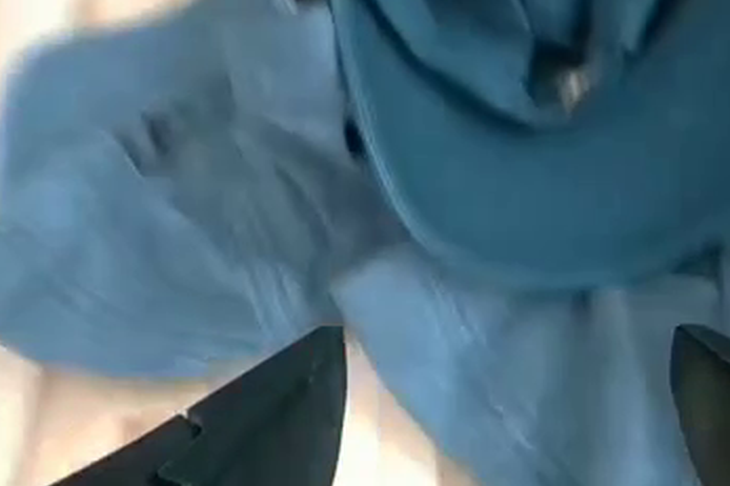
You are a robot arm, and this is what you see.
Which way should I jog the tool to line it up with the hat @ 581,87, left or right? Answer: right
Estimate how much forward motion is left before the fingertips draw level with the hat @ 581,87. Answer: 0.177 meters
